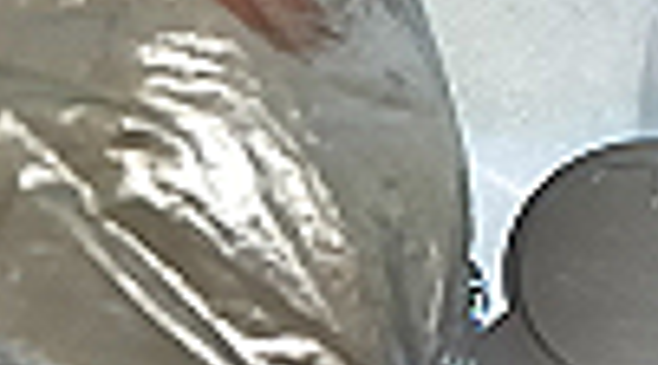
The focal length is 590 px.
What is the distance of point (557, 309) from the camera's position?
0.272m

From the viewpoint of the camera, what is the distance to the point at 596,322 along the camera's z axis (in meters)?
0.265

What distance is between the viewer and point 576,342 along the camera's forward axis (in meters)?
0.269

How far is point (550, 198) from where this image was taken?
0.919 ft

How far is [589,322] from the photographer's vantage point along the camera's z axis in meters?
0.266

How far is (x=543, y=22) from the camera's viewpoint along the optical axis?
1132 mm

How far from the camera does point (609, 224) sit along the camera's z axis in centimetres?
26.7

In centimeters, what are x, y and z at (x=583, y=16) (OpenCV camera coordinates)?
(46.9, -30.8, 118.3)

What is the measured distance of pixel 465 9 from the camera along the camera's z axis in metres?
1.061

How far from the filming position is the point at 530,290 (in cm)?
27.8

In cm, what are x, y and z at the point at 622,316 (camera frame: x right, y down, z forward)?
(12.3, 5.7, 26.1)
